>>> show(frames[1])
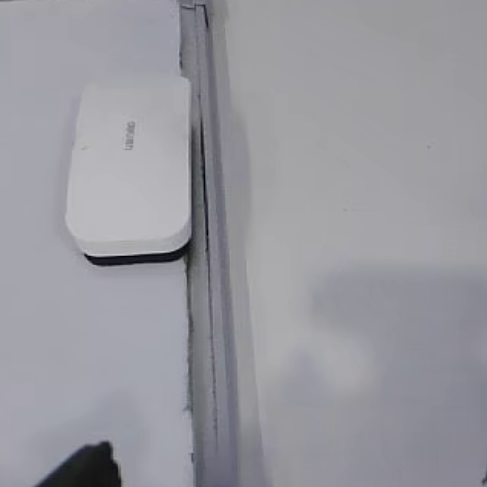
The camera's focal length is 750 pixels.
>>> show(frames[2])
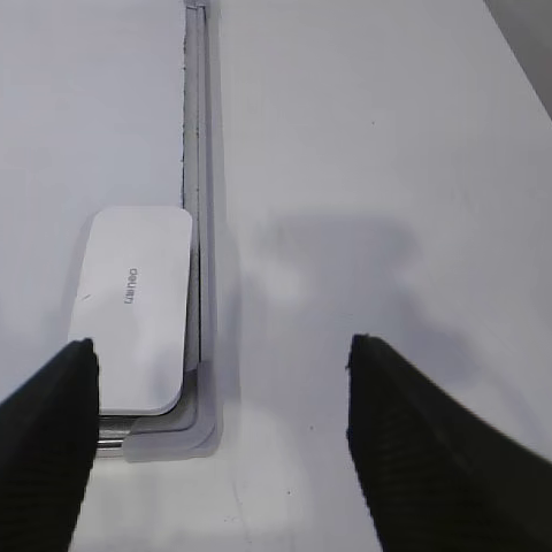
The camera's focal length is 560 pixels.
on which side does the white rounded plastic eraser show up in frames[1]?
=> left
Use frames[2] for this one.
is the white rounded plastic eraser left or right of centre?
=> left
